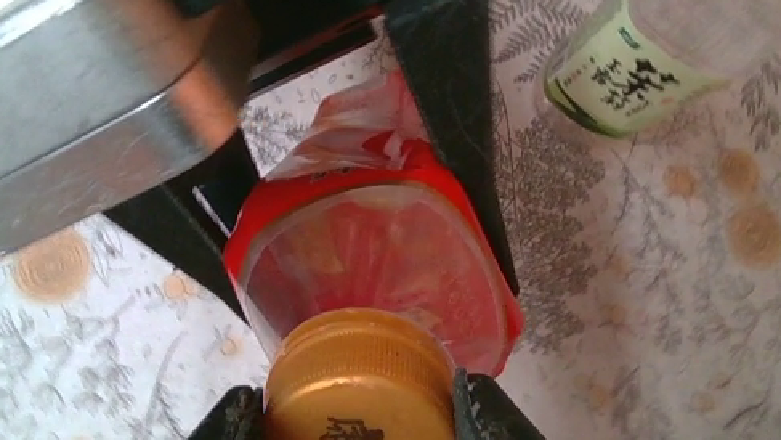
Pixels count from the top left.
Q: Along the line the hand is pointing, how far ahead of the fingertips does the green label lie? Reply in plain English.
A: Estimated 8.5 in.
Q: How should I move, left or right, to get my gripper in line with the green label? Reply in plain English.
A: Right, no doubt.
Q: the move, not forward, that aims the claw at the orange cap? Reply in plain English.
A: 0.0 in right and 0.3 in up, then it's aligned.
